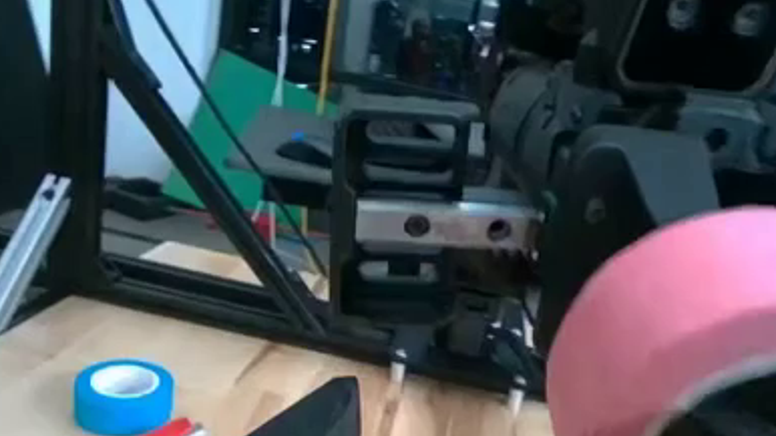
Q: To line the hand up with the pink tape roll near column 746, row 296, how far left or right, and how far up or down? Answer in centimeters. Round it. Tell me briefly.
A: Shift it 3cm to the right and 2cm up.
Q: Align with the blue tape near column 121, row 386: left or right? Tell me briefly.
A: Easy: left.
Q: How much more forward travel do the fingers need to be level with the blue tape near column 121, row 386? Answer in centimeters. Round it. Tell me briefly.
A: Roughly 29cm ahead of the tips.
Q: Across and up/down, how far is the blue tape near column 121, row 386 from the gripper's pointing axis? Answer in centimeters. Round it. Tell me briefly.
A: Shift 23cm to the left and 16cm down.
